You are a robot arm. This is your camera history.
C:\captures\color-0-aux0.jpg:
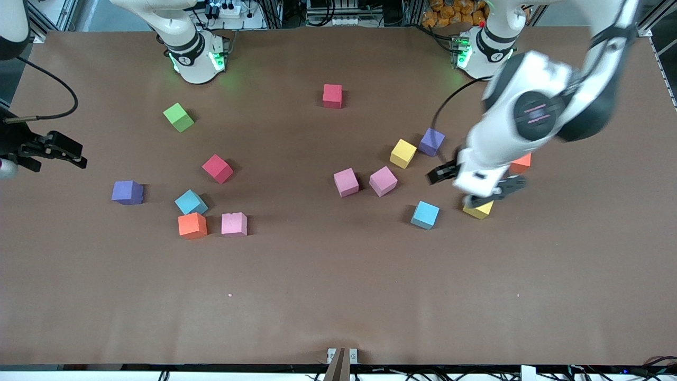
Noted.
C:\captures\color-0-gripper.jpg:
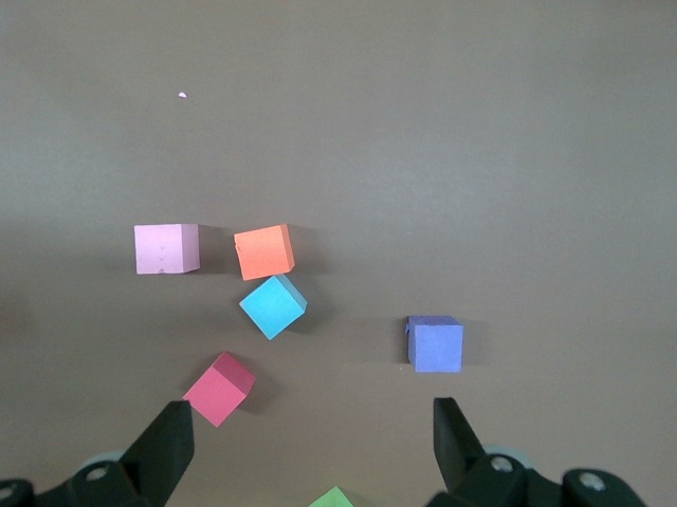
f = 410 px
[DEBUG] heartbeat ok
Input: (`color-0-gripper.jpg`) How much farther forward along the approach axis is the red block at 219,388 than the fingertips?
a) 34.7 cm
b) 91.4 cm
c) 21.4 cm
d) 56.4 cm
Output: a)
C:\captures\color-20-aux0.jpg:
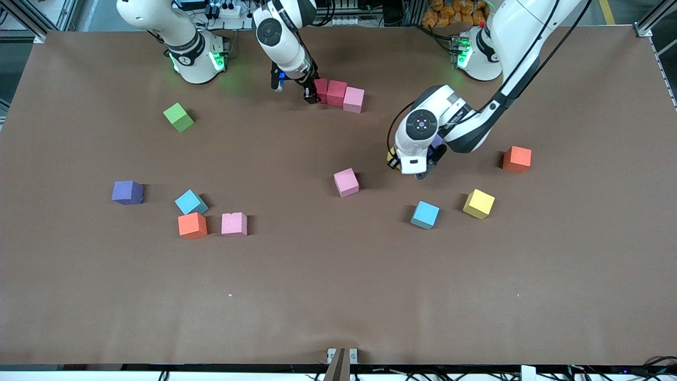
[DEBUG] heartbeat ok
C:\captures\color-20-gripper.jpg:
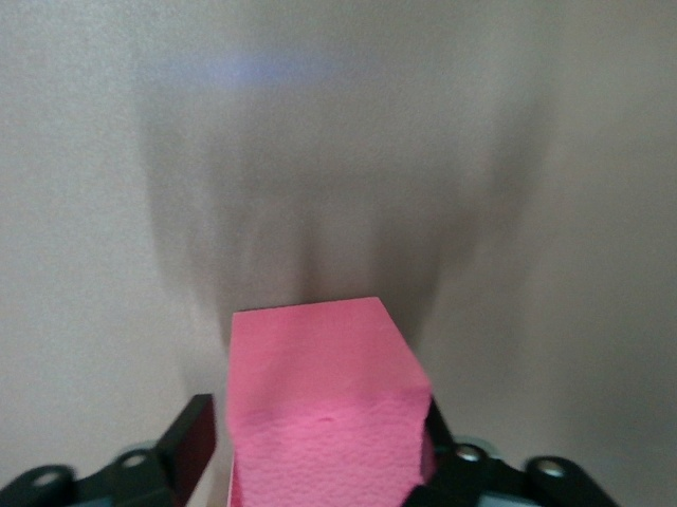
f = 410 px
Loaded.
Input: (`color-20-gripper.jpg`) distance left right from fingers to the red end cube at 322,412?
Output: 0.5 cm to the right
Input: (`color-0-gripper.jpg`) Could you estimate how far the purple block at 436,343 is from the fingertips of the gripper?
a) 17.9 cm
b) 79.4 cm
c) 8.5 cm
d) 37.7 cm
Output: d)
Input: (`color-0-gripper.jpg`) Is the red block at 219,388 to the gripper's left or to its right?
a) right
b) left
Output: b)
